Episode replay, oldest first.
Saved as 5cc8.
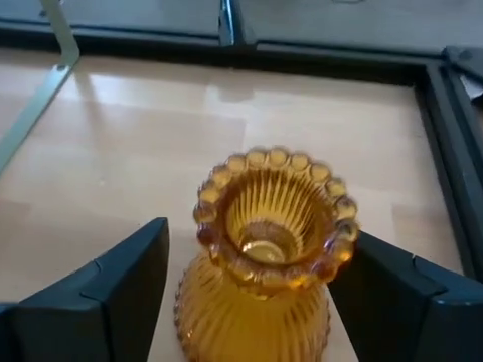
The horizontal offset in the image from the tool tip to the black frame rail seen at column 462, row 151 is 5 inches right.
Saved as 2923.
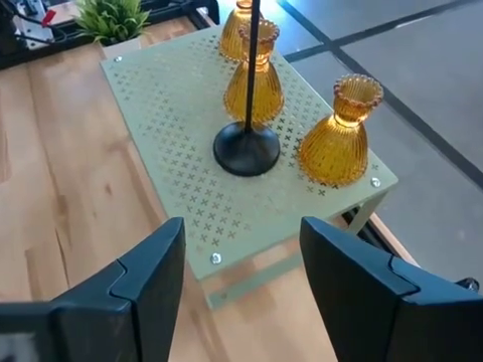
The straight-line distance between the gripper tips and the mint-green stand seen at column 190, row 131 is 10 inches.
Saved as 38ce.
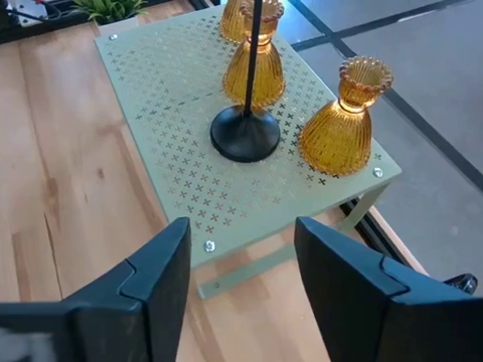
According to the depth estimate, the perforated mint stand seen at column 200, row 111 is 14 inches from the camera.
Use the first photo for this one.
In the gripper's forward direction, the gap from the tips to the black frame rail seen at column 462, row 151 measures 3 inches.
